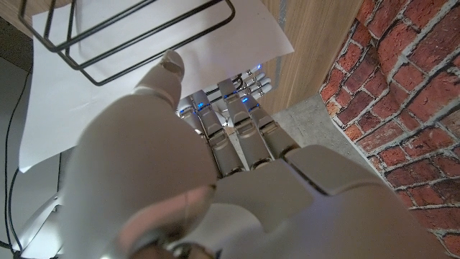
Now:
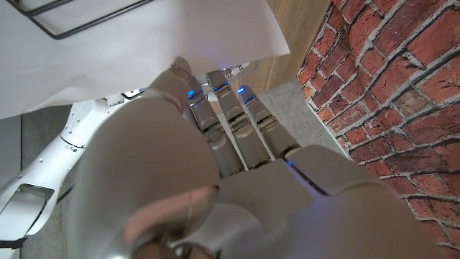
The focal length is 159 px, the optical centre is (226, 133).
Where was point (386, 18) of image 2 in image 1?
[423, 32]
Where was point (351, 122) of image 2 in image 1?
[386, 141]
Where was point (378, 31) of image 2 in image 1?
[414, 45]
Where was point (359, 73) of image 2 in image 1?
[391, 89]
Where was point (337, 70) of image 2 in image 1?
[365, 85]
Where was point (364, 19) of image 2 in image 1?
[395, 34]
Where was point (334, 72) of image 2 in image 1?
[362, 88]
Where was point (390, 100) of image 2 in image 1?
[435, 118]
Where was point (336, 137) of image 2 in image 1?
[367, 157]
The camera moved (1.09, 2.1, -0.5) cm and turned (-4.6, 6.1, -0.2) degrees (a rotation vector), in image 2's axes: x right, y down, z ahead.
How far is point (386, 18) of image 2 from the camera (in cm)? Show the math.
Same point in image 1: (423, 32)
Lens distortion: small, but non-square pixels can throw off triangulation
Estimated depth ≈ 36.9 cm
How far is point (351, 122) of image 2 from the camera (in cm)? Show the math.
Same point in image 1: (386, 141)
Lens distortion: small
Without the rotation = (386, 141) rotated by (4.6, -6.1, 0.2) degrees = (355, 129)
Shift in y = 129 - 122 = 7 px, too small to triangulate
Estimated depth ≈ 64.5 cm
